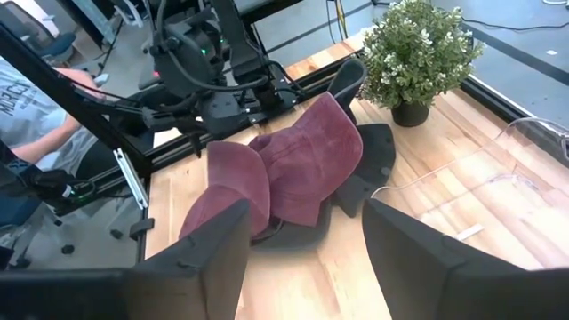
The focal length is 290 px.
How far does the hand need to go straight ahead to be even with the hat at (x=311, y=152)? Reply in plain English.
0.335 m forward.

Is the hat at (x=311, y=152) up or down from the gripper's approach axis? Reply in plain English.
To aim directly at the hat at (x=311, y=152), the end effector must shift, in its own frame, down.

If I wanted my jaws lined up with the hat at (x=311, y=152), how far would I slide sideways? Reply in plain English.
Roughly 0.036 m to the right for the hat at (x=311, y=152).

